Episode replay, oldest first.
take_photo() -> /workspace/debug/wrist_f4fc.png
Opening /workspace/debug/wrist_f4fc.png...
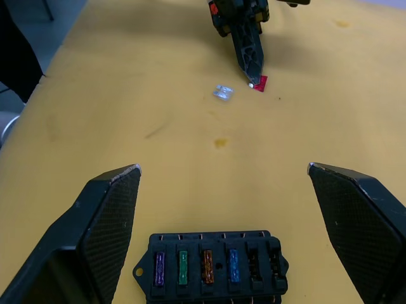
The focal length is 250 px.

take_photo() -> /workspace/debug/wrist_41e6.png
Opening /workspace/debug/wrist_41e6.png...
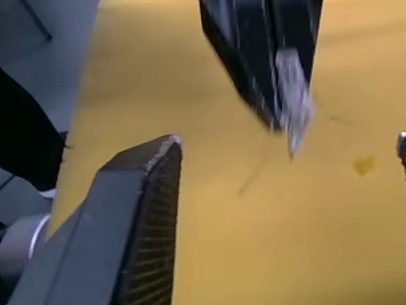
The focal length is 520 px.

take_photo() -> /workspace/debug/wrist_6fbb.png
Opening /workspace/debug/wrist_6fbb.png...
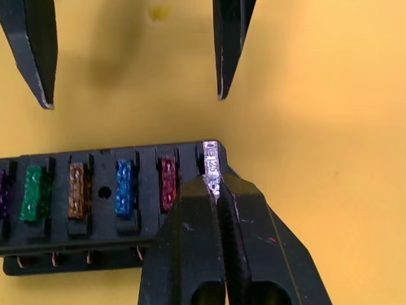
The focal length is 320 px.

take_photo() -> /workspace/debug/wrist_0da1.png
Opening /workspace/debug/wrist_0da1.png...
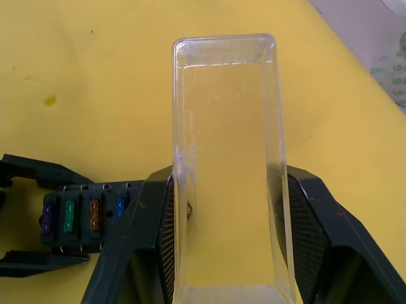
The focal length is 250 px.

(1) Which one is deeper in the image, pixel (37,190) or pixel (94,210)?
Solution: pixel (37,190)
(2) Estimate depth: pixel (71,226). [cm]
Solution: 16.1 cm
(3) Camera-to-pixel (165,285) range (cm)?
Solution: 6.7 cm
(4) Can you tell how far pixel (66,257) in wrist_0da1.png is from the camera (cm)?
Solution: 16.5 cm
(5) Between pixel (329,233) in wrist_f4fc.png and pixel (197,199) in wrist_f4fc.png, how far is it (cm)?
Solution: 12.6 cm
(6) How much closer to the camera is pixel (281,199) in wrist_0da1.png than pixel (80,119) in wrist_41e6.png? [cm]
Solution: 26.7 cm
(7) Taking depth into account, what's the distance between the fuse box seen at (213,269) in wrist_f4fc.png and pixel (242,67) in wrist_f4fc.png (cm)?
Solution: 20.9 cm
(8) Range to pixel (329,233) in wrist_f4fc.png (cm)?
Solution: 8.9 cm
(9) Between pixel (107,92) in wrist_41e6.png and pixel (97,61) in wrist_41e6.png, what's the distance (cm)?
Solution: 3.3 cm
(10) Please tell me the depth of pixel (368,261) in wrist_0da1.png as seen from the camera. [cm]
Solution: 5.6 cm
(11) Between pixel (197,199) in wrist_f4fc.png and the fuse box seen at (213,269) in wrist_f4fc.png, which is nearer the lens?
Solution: the fuse box seen at (213,269) in wrist_f4fc.png
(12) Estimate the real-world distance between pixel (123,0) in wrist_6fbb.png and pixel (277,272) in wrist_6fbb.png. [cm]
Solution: 16.7 cm
